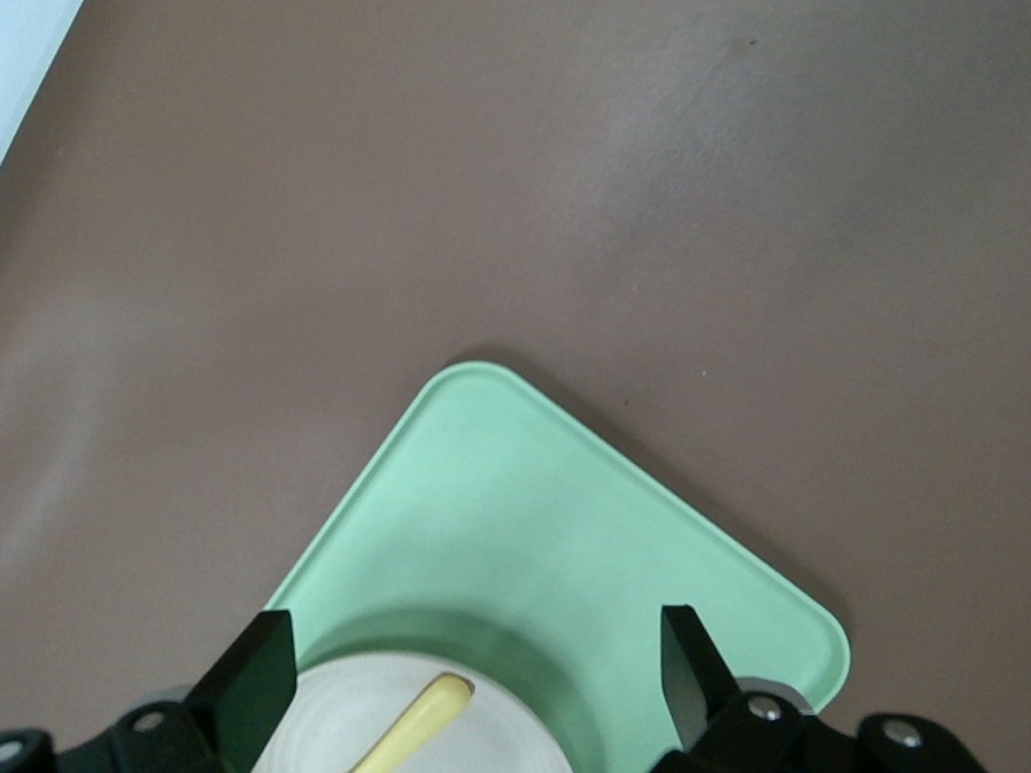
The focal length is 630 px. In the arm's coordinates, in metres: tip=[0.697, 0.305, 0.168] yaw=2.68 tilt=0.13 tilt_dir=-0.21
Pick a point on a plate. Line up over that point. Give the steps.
Plate: pixel (348, 699)
Spot straight below the gripper: (535, 456)
Offset right in the picture ≈ -0.108 m
Offset up in the picture ≈ -0.143 m
Picture right, in the arm's axes = (cos(yaw), sin(yaw)) = (cos(2.68), sin(2.68)) = (-0.895, 0.445)
Picture up, in the arm's axes = (-sin(yaw), cos(yaw)) = (-0.445, -0.895)
Move = offset right · picture right + offset up · picture up = -0.108 · (-0.895, 0.445) + (-0.143) · (-0.445, -0.895) = (0.160, 0.080) m
Target = tip + move = (0.697, 0.305) + (0.160, 0.080) = (0.857, 0.385) m
Distance to move = √(0.160² + 0.080²) = 0.179 m
Lined up already (within 0.02 m)? 0.179 ≥ 0.02, so no
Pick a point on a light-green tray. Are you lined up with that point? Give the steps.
Light-green tray: pixel (495, 543)
Spot straight below the gripper: (535, 456)
Offset right in the picture ≈ -0.022 m
Offset up in the picture ≈ -0.049 m
Picture right, in the arm's axes = (cos(yaw), sin(yaw)) = (cos(2.68), sin(2.68)) = (-0.895, 0.445)
Picture up, in the arm's axes = (-sin(yaw), cos(yaw)) = (-0.445, -0.895)
Move = offset right · picture right + offset up · picture up = -0.022 · (-0.895, 0.445) + (-0.049) · (-0.445, -0.895) = (0.041, 0.034) m
Target = tip + move = (0.697, 0.305) + (0.041, 0.034) = (0.738, 0.339) m
Distance to move = √(0.041² + 0.034²) = 0.053 m
Lined up (within 0.02 m)? 0.053 ≥ 0.02, so no
